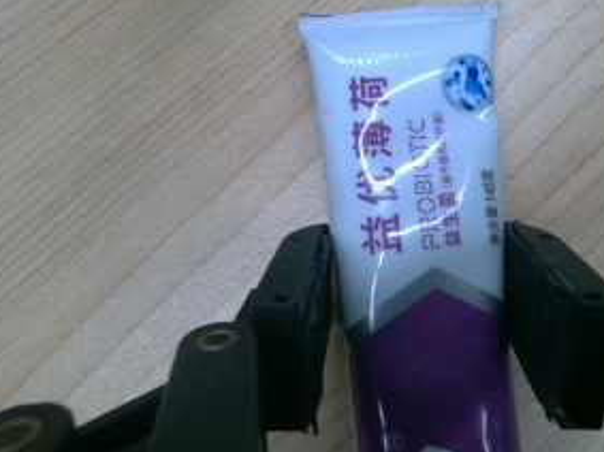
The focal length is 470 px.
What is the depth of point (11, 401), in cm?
11.4
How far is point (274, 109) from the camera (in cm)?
11.5
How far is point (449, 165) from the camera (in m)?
0.098
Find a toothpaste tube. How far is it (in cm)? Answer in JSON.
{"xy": [398, 60], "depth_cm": 10.1}
